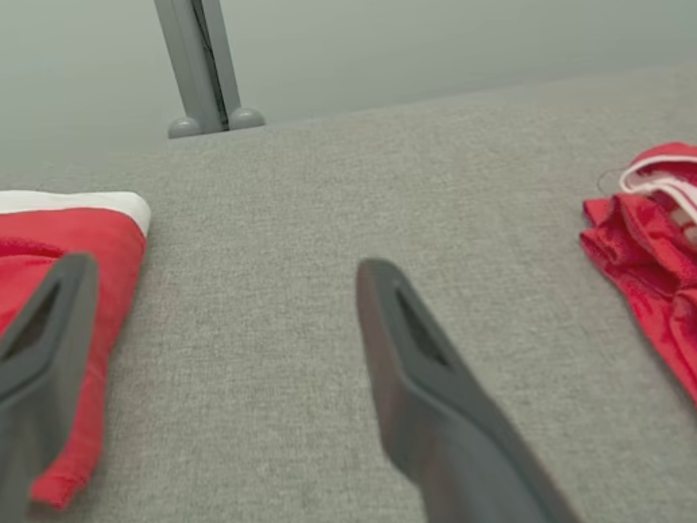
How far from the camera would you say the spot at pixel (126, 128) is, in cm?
71.5 cm
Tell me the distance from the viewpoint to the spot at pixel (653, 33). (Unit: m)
0.685 m
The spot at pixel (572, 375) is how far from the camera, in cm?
23.8 cm
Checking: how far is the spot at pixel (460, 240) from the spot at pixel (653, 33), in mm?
505 mm
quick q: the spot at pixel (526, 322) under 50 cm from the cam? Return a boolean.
true
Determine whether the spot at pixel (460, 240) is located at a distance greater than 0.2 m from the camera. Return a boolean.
true
